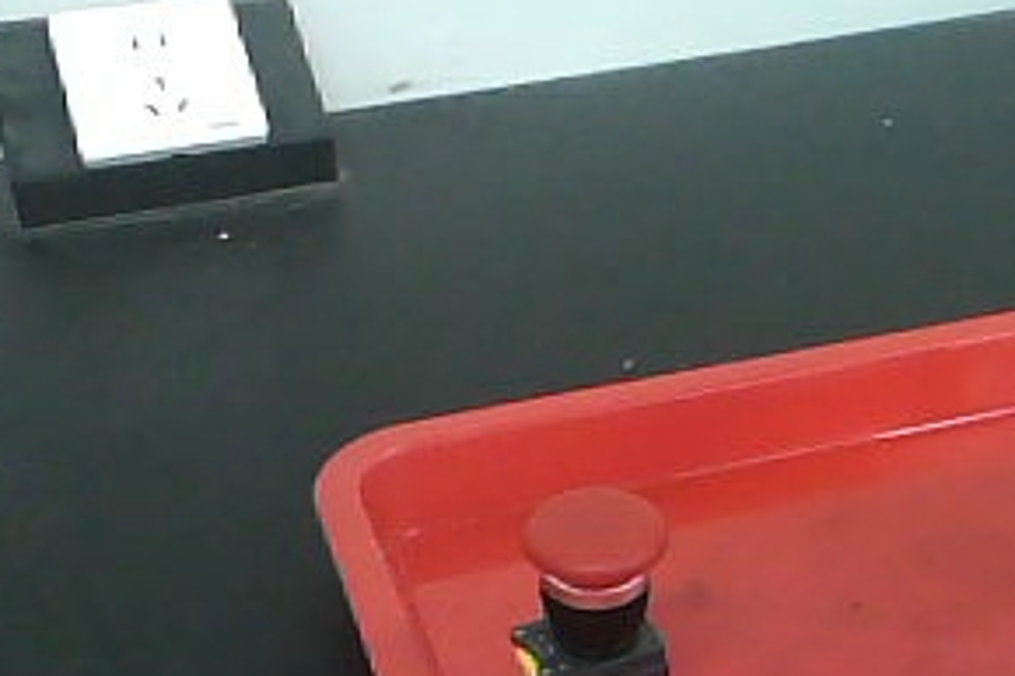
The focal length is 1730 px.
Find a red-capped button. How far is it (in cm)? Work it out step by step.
Location: (593, 541)
Endpoints: (523, 539), (666, 539)
Size in pixels = 666 - 523 = 143 px
Real size: about 3.7 cm
Distance from the camera = focal length * real size / size in pixels = 1730 * 3.7 / 143 = 44.8 cm
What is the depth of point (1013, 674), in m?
0.522
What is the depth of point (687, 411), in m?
0.609
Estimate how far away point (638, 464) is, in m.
0.606
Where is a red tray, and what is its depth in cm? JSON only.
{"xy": [960, 523], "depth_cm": 59.2}
